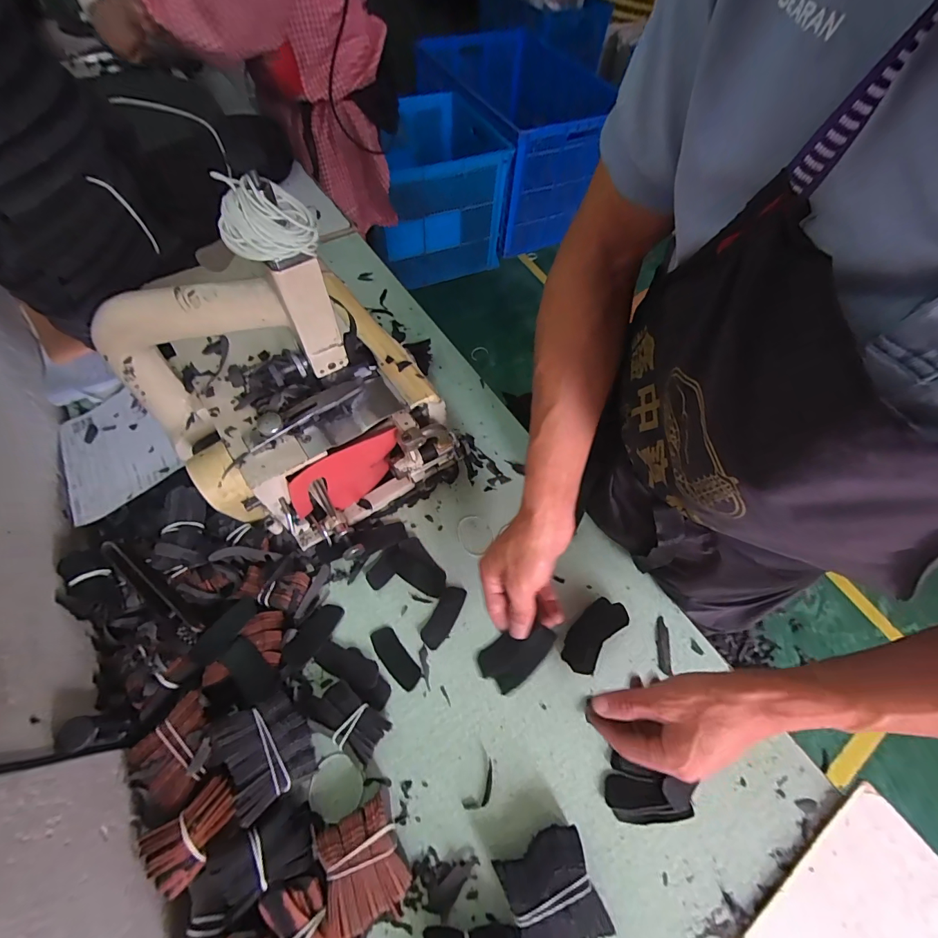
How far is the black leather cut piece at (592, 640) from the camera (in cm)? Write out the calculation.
Edge pixels: (621, 603), (572, 670)
Actual size: about 9.4 cm
Apparent size = sqrt((621 - 572)^2 + (670 - 603)^2) = 83 px
Focal length: about 410 px
Depth = focal length * actual size / apparent size = 410 * 9.4 / 83 = 46.4 cm
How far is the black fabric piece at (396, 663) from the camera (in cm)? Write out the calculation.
Edge pixels: (375, 629), (416, 687)
Actual size: about 7.7 cm
Apparent size = sqrt((416 - 375)^2 + (687 - 629)^2) = 71 px
Depth = focal length * actual size / apparent size = 410 * 7.7 / 71 = 44.5 cm
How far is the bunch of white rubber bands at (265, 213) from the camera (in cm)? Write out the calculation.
Edge pixels: (217, 221), (316, 221)
Actual size: about 6.7 cm
Apparent size = 316 - 217 = 99 px
Depth = focal length * actual size / apparent size = 410 * 6.7 / 99 = 27.7 cm
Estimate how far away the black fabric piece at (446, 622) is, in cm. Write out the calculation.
Edge pixels: (460, 587), (426, 647)
Actual size: about 8.0 cm
Apparent size = sqrt((460 - 426)^2 + (647 - 587)^2) = 69 px
Depth = focal length * actual size / apparent size = 410 * 8.0 / 69 = 47.5 cm
